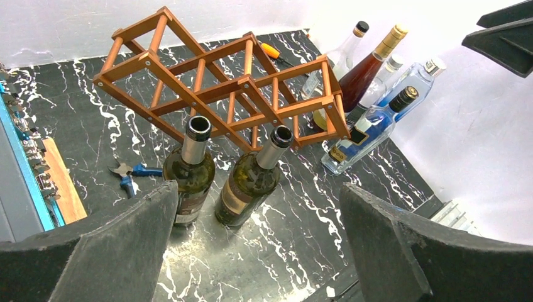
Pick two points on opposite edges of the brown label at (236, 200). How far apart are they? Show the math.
Actual size ≈ 5.2 cm
Opposite edges: (224, 185), (244, 209)
Apparent size = √((244 - 224)² + (209 - 185)²) = 31 px
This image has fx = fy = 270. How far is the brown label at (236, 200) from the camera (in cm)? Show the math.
Distance = focal length × actual size / apparent size = 270 × 5.2 / 31 = 45.3 cm
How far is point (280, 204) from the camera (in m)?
0.613
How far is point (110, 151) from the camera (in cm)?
55.0
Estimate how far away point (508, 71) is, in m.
0.595
